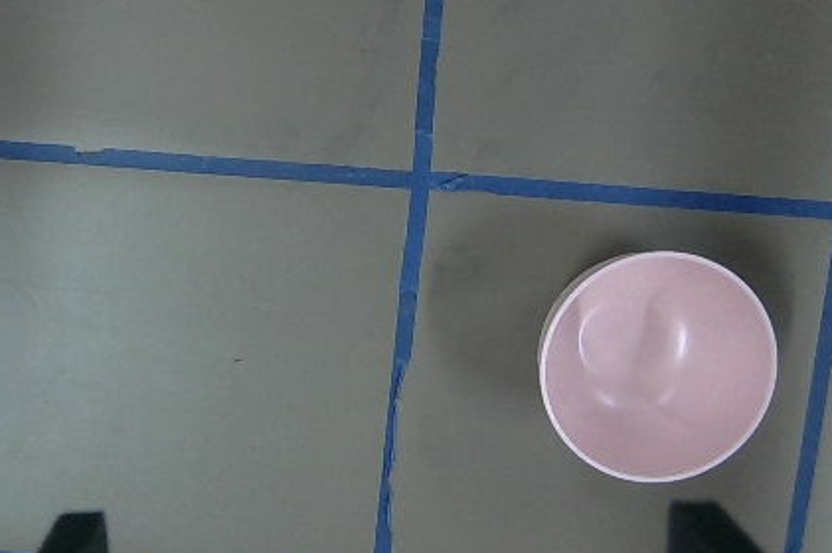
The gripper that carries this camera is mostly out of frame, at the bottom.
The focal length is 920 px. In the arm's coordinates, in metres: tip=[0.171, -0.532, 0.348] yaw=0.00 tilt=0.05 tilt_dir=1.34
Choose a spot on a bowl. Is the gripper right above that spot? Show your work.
Bowl: pixel (659, 342)
Where the gripper would land: (335, 265)
Error right in the picture ≈ 0.179 m
Error up in the picture ≈ -0.046 m
Picture right, in the arm's axes = (cos(yaw), sin(yaw)) = (cos(0.00), sin(0.00)) = (1.000, 0.000)
Picture up, in the arm's axes = (-sin(yaw), cos(yaw)) = (0.000, 1.000)
Move = error right × picture right + error up × picture up = 0.179 × (1.000, 0.000) + (-0.046) × (0.000, 1.000) = (0.179, -0.046) m
Goal = tip + move = (0.171, -0.532) + (0.179, -0.046) = (0.350, -0.578) m
Distance to move = √(0.179² + (-0.046)²) = 0.185 m
Lined up (within 0.02 m)? 0.185 ≥ 0.02, so no
